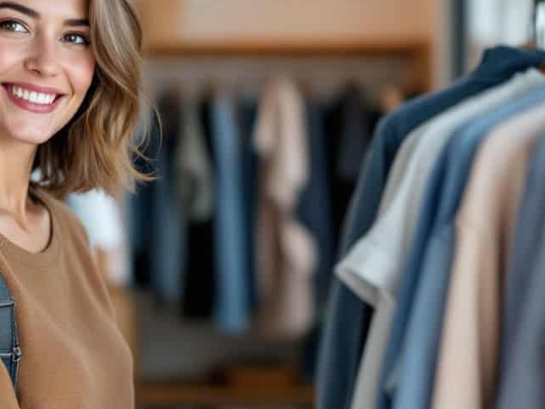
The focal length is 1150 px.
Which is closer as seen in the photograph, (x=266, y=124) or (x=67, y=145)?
(x=67, y=145)

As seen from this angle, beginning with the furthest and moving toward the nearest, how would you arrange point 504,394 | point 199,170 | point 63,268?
point 199,170
point 63,268
point 504,394

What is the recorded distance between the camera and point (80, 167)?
5.92 ft

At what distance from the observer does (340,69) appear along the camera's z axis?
17.0 ft

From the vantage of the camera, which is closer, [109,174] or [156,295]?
[109,174]

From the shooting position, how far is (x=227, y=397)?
4932 mm

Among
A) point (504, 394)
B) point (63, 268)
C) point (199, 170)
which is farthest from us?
point (199, 170)

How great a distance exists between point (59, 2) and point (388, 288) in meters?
0.58

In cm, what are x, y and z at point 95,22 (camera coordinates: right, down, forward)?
(-24, -25, 155)

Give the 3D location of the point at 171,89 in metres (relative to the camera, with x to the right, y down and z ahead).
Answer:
(-0.44, -0.50, 4.96)

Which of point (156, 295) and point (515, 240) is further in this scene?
point (156, 295)

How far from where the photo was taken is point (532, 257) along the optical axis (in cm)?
136

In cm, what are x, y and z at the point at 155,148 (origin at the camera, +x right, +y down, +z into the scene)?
(-45, -21, 438)

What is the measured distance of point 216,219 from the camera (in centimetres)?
452

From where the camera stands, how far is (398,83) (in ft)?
17.1

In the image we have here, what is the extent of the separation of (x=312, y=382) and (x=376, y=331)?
139 inches

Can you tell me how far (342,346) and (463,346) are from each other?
0.43 metres

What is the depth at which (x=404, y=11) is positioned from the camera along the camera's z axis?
16.9 ft

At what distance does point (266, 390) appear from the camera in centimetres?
492

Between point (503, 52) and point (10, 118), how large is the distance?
78 cm

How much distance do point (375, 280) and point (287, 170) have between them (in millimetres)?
2958

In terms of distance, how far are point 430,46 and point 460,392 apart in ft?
12.0

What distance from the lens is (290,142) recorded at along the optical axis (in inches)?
176
